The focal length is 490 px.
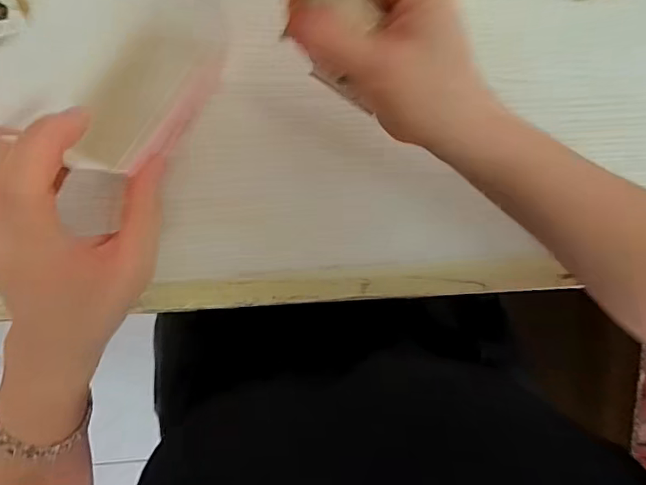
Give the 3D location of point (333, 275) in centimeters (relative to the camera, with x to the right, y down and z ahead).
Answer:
(0.4, 2.0, 34.0)

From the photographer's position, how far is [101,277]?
222 millimetres

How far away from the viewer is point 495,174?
0.250 m

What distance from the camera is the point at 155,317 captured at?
0.534 metres

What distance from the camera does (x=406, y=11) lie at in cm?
20.7

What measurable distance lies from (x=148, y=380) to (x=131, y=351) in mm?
35

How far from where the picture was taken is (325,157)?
327 mm

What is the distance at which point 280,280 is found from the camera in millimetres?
332

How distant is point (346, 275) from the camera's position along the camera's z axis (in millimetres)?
343

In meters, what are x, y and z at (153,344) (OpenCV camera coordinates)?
(-0.186, 0.106, 0.534)

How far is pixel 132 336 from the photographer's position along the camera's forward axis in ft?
1.704

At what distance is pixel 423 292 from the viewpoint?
0.352m

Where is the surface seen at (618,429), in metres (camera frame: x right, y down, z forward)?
(0.289, 0.179, 0.567)
